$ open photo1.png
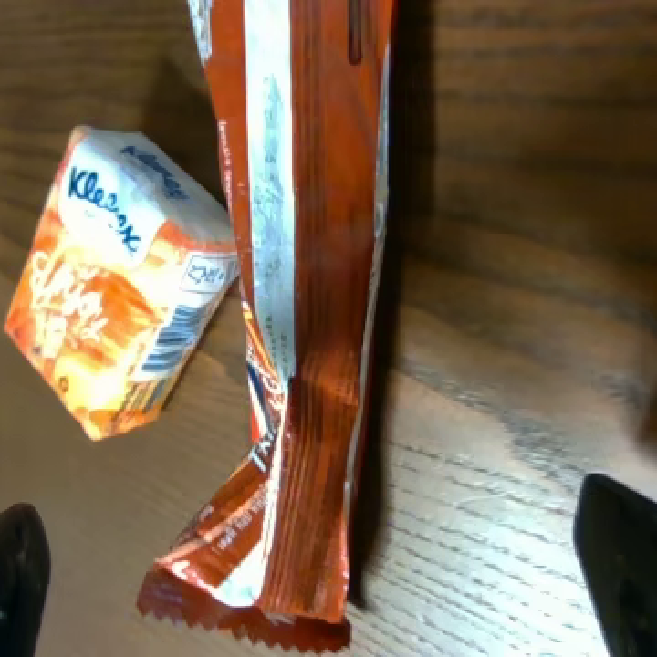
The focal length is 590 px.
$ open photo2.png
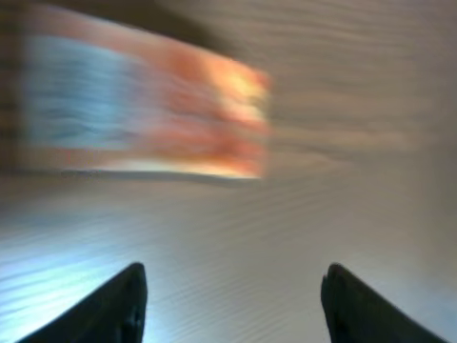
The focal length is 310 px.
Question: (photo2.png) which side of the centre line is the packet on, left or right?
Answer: left

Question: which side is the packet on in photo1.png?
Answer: left

